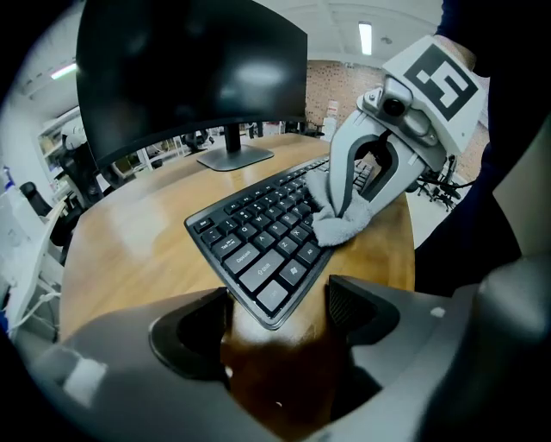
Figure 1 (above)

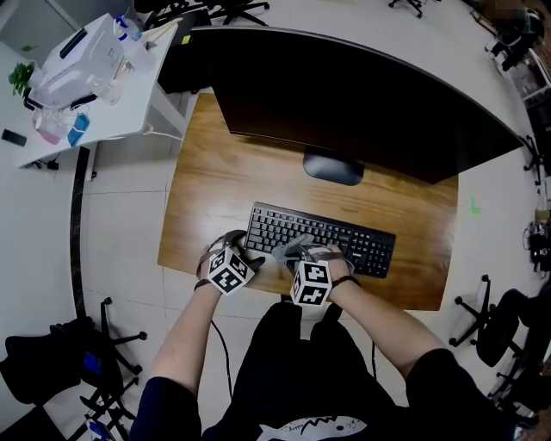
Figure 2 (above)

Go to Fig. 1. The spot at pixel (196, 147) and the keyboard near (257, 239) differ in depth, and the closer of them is the keyboard near (257, 239).
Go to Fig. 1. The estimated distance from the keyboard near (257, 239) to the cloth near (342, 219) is 81 millimeters.
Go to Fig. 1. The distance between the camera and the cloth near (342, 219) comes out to 113 millimeters.
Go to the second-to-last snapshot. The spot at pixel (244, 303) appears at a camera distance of 83 millimeters.
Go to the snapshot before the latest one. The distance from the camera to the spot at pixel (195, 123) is 201 millimeters.
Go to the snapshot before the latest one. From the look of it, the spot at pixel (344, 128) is 106 millimeters from the camera.
